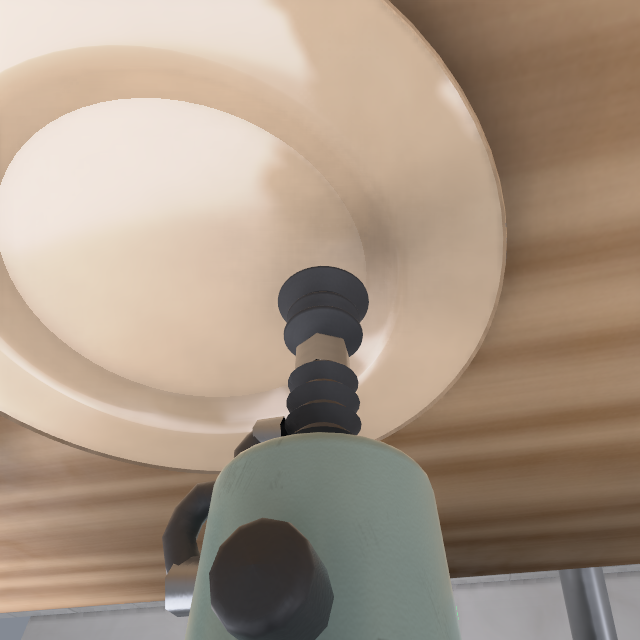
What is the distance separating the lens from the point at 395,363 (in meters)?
0.165

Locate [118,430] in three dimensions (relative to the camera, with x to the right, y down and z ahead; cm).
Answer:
(-8.6, 4.7, 19.3)

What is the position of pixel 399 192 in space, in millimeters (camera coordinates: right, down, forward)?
(21, -34, 120)

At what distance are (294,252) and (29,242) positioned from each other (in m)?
0.084

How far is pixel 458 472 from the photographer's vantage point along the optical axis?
0.806ft

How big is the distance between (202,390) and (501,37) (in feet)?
0.520

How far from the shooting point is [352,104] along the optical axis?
105mm

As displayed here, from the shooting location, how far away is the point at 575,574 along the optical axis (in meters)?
0.573

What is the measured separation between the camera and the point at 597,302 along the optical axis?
165mm

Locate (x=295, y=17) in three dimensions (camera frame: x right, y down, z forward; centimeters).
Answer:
(-0.5, -6.2, 9.3)

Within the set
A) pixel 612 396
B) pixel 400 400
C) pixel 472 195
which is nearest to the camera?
pixel 472 195

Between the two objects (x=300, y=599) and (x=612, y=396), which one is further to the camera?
(x=612, y=396)

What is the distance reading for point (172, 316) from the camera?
164 mm

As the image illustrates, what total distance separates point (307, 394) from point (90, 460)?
196 mm

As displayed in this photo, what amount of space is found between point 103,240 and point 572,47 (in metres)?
0.140

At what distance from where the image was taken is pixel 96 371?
0.181m

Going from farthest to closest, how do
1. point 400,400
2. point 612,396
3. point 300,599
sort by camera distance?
point 612,396
point 400,400
point 300,599

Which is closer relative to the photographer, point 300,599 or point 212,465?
point 300,599

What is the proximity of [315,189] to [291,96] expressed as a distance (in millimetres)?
30

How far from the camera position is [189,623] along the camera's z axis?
0.204ft

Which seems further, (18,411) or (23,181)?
(18,411)

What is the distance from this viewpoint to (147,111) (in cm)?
11.7

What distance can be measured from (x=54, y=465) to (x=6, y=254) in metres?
0.145
